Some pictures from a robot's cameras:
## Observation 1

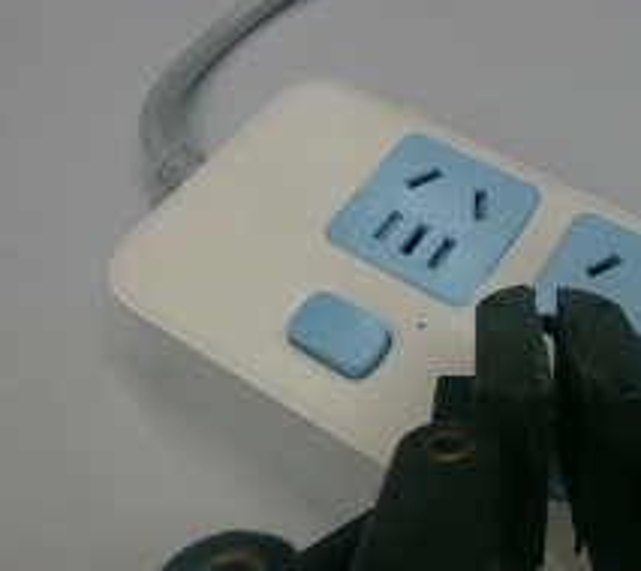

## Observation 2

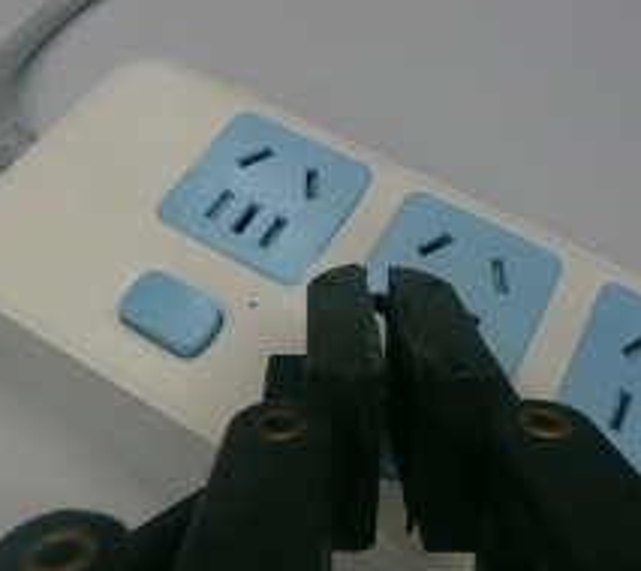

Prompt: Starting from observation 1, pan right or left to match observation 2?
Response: Right.

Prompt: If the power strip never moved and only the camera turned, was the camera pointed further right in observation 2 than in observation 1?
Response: Yes.

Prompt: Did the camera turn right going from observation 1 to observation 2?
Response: Yes.

